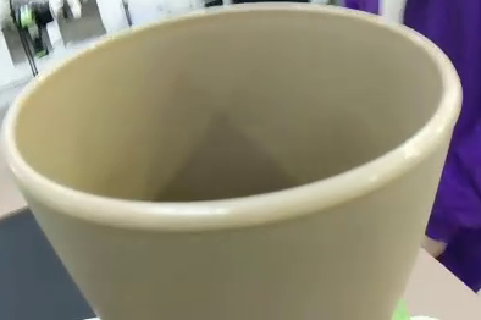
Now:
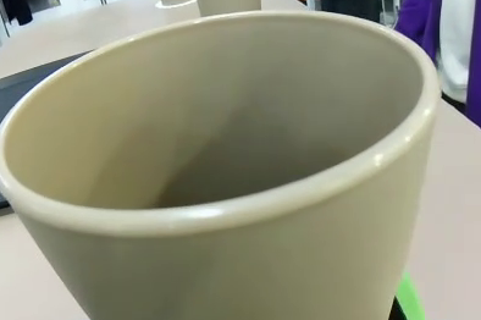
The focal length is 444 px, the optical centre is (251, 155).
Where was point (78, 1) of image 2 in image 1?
[9, 67]
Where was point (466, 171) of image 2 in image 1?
[413, 284]
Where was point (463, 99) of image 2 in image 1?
hidden
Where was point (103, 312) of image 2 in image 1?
on the gripper
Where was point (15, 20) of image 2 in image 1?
out of view
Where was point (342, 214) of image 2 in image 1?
on the gripper
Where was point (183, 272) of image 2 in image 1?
on the gripper
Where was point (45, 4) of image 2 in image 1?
out of view
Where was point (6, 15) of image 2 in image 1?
out of view
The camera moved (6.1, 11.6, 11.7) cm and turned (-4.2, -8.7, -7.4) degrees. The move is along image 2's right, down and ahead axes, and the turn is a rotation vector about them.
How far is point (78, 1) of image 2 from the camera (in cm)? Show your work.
In image 1: (9, 67)
Lens distortion: too large to triangulate
Depth by eye ≈ 360.3 cm
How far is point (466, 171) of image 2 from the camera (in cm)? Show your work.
In image 1: (413, 284)
Lens distortion: too large to triangulate
Depth by eye ≈ 29.0 cm
